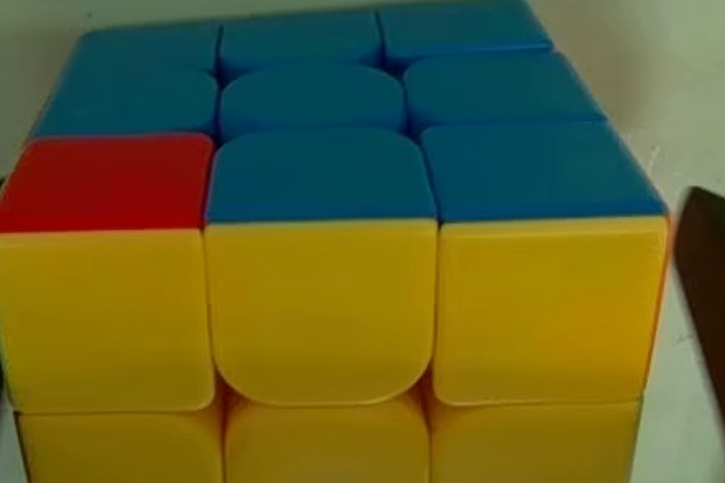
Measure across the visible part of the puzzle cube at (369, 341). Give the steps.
Physical size: about 5.0 cm
Edge pixels: (2, 348), (651, 336)
Size in pixels = sqrt((651 - 2)^2 + (348 - 336)^2) = 649 px
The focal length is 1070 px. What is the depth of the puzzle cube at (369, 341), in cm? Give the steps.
Distance from the camera = focal length * physical size / size in pixels = 1070 * 5.0 / 649 = 8.2 cm
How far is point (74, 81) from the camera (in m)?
0.108
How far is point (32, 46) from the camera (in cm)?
13.4
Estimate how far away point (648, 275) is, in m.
0.078
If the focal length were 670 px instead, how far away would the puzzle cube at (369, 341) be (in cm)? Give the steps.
Distance from the camera = focal length * physical size / size in pixels = 670 * 5.0 / 649 = 5.2 cm
